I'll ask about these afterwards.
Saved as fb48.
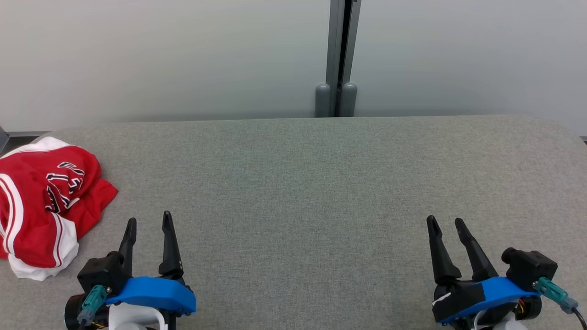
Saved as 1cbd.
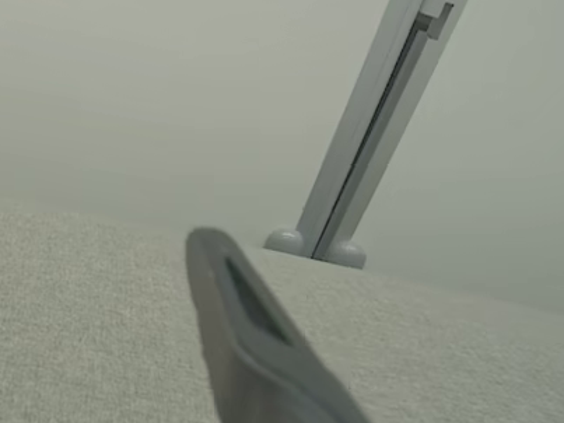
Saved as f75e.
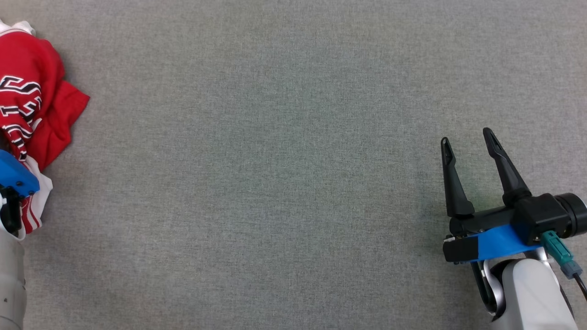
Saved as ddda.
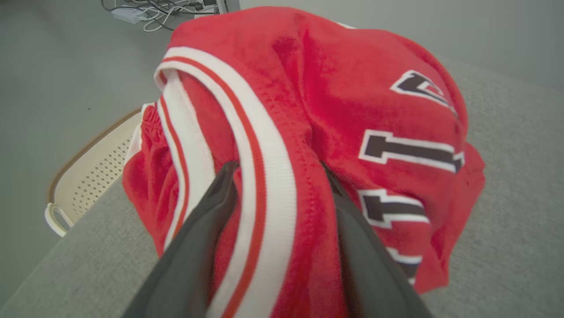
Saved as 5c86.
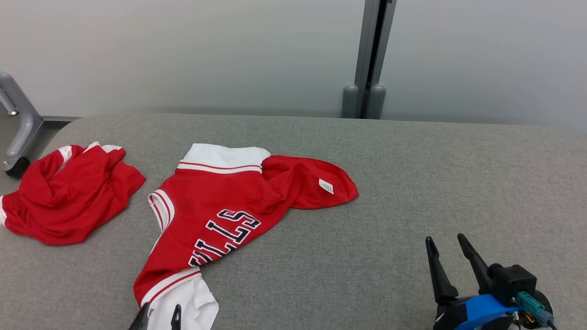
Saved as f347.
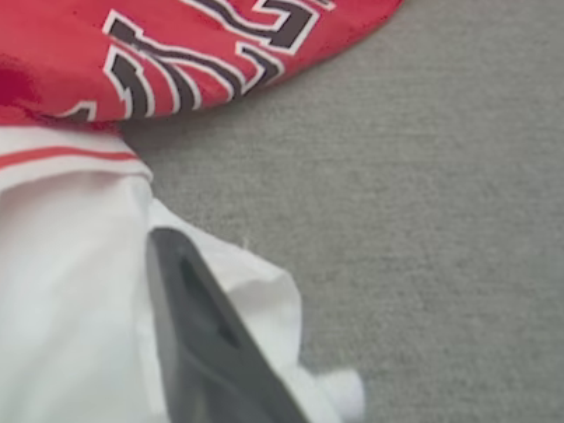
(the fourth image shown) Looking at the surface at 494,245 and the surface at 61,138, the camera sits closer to the surface at 494,245.
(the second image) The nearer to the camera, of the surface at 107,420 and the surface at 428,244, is the surface at 107,420.
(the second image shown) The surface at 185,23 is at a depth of 25.5 inches.
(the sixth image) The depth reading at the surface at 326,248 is 7.7 inches.
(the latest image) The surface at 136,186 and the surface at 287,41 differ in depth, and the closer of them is the surface at 136,186.
